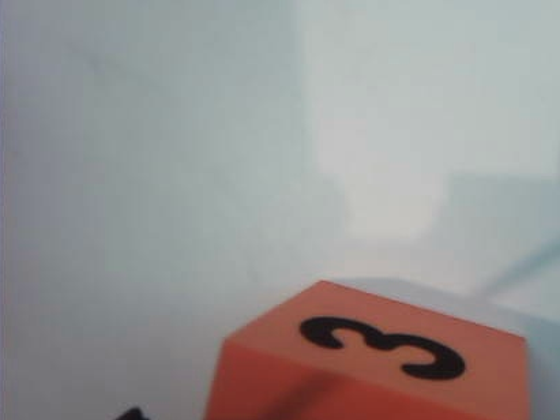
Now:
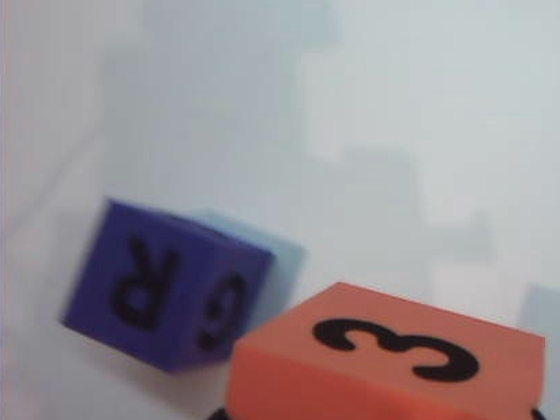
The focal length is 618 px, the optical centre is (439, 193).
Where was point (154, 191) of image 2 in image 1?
out of view
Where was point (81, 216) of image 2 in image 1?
out of view
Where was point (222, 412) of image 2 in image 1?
on the gripper
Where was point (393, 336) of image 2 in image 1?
on the gripper
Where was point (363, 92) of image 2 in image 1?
out of view
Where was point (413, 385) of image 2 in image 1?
moved
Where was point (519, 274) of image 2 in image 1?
out of view
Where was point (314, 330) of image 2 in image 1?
on the gripper
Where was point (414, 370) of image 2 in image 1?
on the gripper
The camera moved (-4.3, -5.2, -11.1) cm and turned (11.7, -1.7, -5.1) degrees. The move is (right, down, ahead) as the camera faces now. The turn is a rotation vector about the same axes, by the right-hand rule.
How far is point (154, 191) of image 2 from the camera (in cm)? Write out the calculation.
In image 1: out of view, so can't triangulate
Estimated depth: about 29.0 cm
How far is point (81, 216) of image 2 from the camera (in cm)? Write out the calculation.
In image 1: out of view, so can't triangulate
Estimated depth: about 29.4 cm
